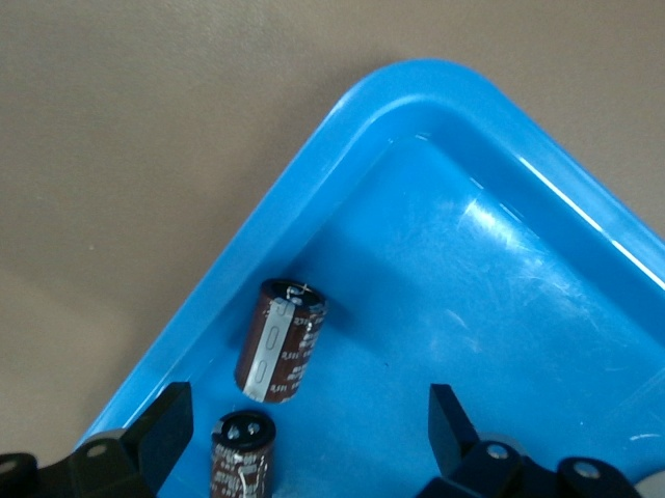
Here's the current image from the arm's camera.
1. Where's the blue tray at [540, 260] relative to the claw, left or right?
Right.
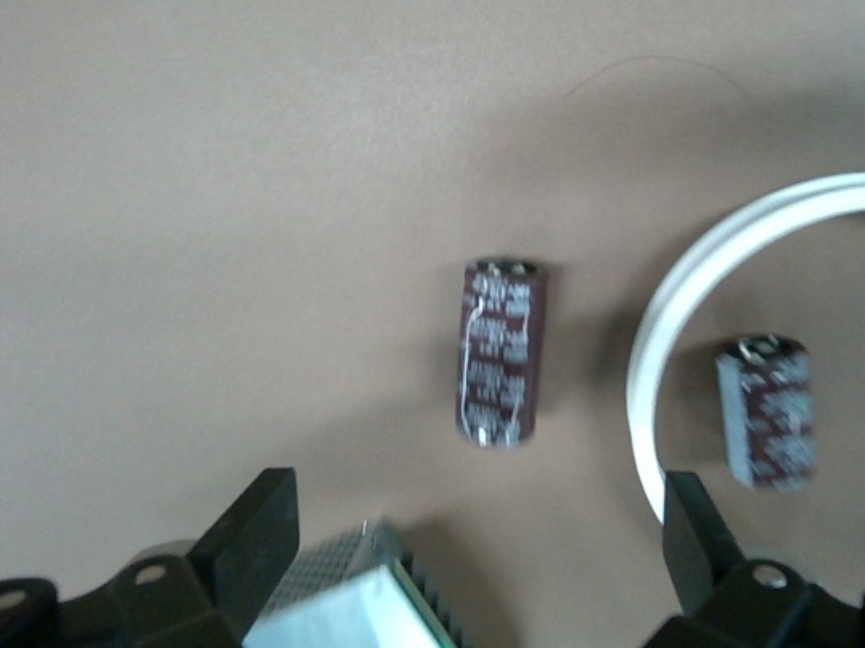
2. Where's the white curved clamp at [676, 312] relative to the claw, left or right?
Right.
